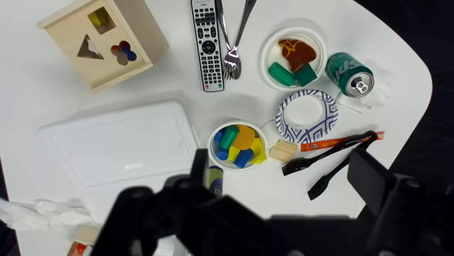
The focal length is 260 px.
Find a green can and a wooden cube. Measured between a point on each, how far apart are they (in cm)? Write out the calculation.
Green can: pixel (349, 74), depth ≈ 51.0 cm
Wooden cube: pixel (106, 46), depth ≈ 45.0 cm
Offset across the image ≈ 45.1 cm
Depth offset = 51.0 − 45.0 = 6.0 cm
Straight-line distance = √(offset across the image² + depth offset²) = √(45.1² + 6.0²) = 45.5 cm
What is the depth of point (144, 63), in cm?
45.9
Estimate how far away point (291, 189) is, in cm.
82.6
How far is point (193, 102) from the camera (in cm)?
66.5
